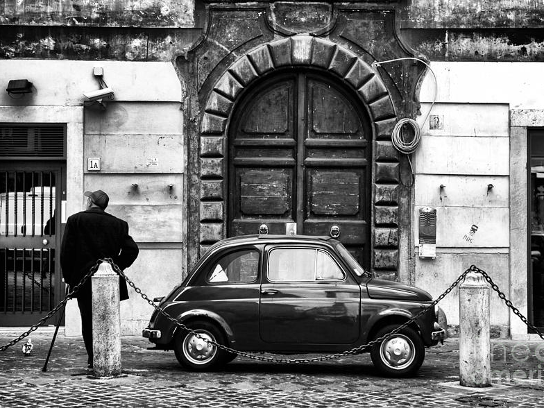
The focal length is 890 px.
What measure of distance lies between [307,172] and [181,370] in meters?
4.46

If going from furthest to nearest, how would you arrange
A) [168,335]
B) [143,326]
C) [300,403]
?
[143,326] > [168,335] > [300,403]

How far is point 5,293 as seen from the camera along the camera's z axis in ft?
43.9

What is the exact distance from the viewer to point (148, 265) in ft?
42.9

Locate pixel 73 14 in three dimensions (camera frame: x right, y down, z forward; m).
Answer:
(-2.92, -2.78, 13.15)

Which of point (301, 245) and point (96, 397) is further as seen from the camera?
point (301, 245)

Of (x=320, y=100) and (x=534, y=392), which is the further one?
(x=320, y=100)

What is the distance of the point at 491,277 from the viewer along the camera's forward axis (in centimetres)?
1304

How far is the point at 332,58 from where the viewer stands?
13088 mm

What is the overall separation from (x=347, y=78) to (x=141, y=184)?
11.2ft

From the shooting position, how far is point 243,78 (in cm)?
1309

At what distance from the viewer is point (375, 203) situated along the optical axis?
42.8 ft

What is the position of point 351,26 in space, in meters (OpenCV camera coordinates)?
(1.18, -2.64, 13.22)

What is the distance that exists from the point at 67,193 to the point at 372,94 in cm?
470

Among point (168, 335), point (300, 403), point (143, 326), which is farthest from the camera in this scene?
point (143, 326)

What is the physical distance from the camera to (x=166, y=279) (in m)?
13.1

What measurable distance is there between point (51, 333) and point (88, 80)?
375 centimetres

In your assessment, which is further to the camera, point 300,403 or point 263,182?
point 263,182

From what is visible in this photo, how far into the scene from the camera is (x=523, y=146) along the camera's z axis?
13087mm

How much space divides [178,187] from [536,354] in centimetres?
551

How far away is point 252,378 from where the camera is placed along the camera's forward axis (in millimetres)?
9302

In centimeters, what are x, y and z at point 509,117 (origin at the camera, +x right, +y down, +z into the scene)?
(351, -127, 1307)

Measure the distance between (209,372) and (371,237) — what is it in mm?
4327
